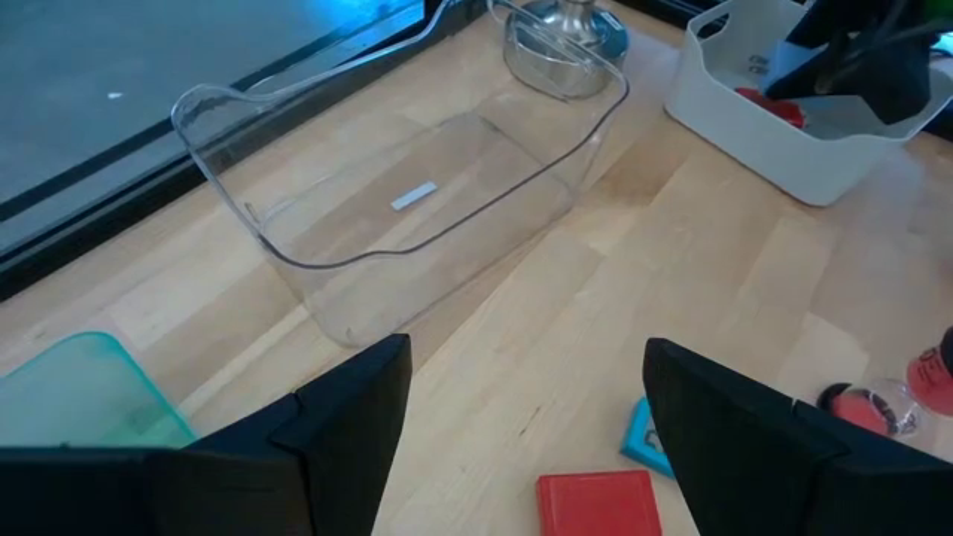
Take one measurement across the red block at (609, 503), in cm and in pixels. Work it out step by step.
Real span ≈ 6.2 cm
Edge pixels: (539, 503), (654, 503)
Span in the image = 654 - 539 = 115 px
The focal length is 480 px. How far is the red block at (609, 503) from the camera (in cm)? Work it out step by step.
Distance = focal length * real span / span in the image = 480 * 6.2 / 115 = 25.9 cm
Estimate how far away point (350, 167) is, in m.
0.41
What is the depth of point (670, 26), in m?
0.58
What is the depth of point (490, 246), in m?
0.37
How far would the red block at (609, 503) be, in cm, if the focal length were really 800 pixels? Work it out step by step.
Distance = focal length * real span / span in the image = 800 * 6.2 / 115 = 43.1 cm
